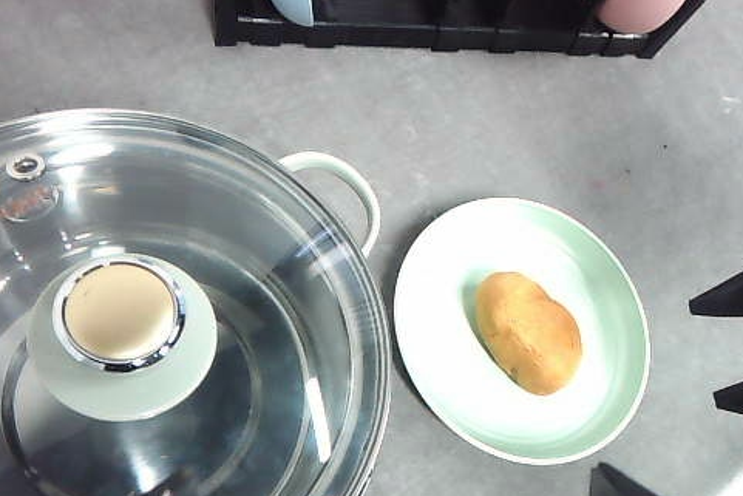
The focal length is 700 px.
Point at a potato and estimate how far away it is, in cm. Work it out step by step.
Pixel: (529, 332)
Edges: (480, 284), (572, 377)
Size in pixels = √((572 - 480)² + (377 - 284)²) = 131 px
Real size ≈ 9.4 cm
Distance = focal length · real size / size in pixels = 700 · 9.4 / 131 = 50.2 cm
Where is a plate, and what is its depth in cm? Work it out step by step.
Pixel: (501, 234)
Edges: (459, 206), (584, 456)
Size in pixels = √((584 - 459)² + (456 - 206)²) = 280 px
Real size ≈ 20.6 cm
Distance = focal length · real size / size in pixels = 700 · 20.6 / 280 = 51.5 cm
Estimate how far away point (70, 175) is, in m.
0.341
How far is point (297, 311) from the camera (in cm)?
42.7
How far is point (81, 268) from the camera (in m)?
0.267
